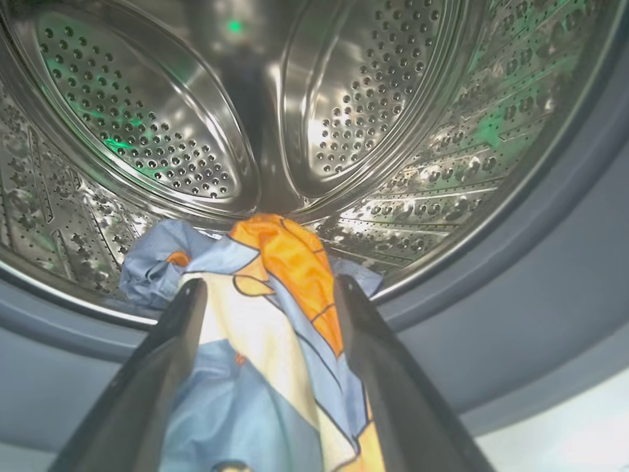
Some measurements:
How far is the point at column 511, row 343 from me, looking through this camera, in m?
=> 0.128 meters
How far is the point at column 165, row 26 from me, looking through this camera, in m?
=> 0.284 meters
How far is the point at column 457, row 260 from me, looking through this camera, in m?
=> 0.167 meters
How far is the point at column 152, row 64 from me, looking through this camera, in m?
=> 0.311 meters
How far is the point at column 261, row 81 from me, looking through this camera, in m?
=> 0.328 meters
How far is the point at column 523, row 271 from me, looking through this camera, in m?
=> 0.138 meters
